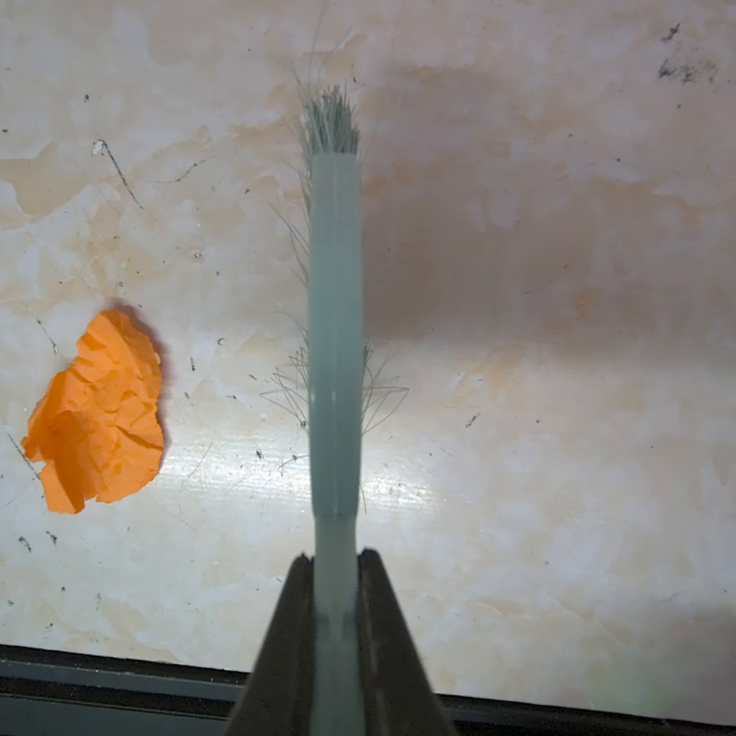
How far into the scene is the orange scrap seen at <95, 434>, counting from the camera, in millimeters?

212 millimeters

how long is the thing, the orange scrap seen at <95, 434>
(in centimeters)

7.8 centimeters

